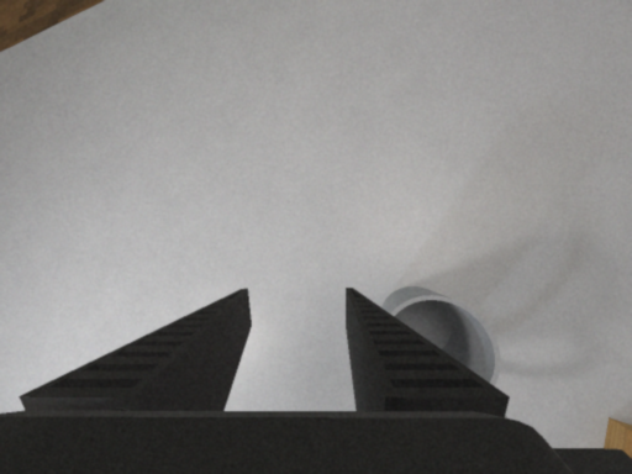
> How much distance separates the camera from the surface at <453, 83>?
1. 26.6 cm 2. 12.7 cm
1
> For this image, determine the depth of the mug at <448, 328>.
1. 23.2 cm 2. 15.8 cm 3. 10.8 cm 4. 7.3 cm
1
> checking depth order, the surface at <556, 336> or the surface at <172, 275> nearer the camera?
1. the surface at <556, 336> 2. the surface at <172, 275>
1
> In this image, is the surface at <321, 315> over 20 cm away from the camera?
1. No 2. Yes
2
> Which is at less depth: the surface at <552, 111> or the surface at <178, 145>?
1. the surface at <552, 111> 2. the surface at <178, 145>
1
